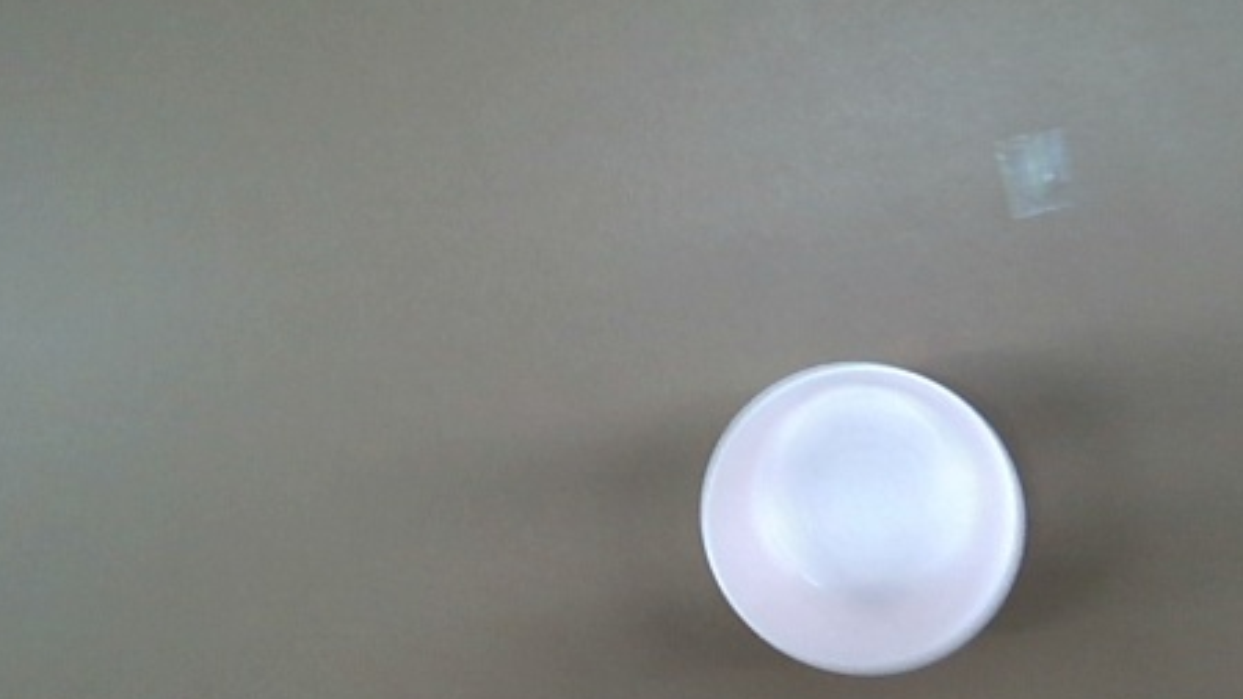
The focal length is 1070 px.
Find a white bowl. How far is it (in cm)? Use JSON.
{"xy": [863, 501], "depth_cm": 44.3}
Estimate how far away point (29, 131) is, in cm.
44.6
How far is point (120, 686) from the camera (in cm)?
50.0
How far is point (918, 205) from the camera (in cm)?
41.8
